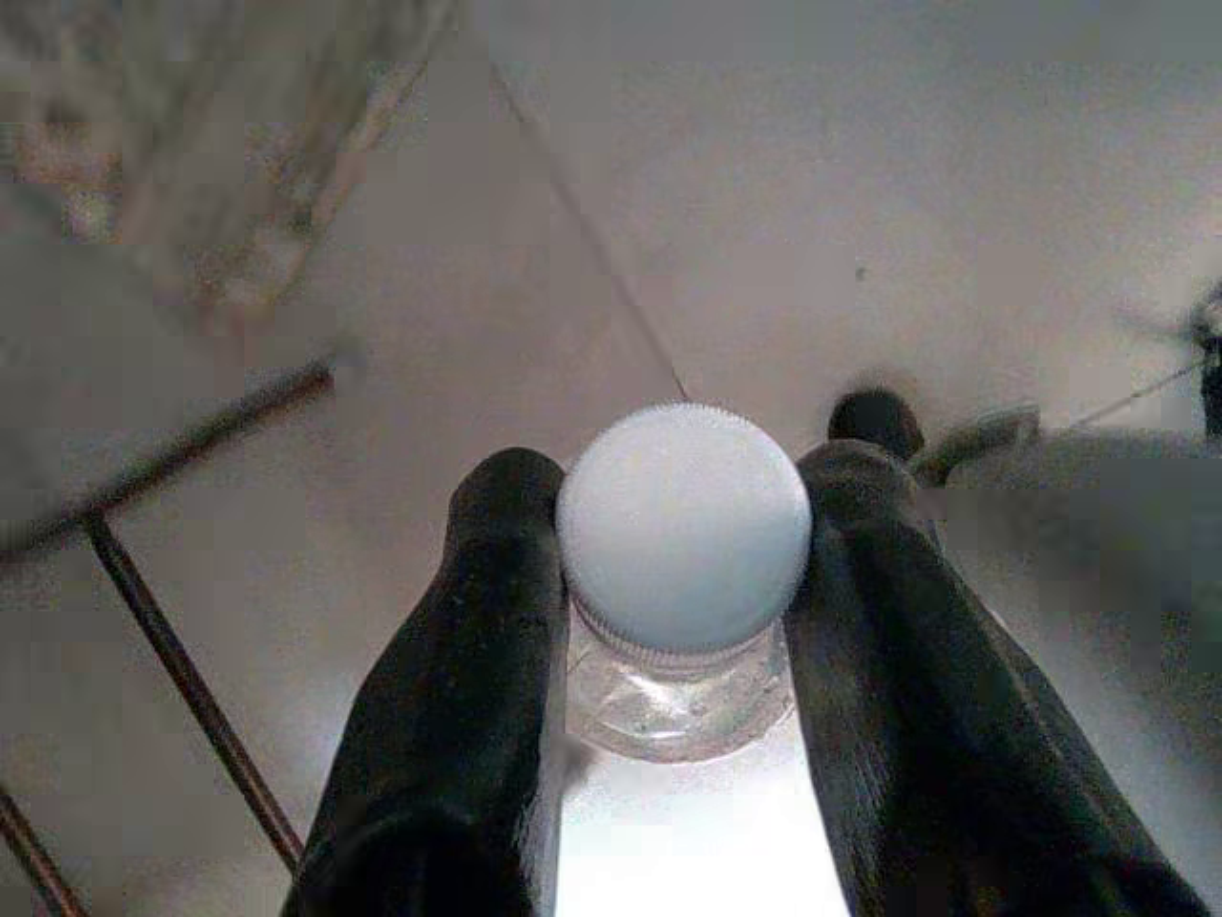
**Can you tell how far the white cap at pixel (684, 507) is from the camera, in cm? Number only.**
8.6

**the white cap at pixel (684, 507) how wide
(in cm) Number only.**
2.7

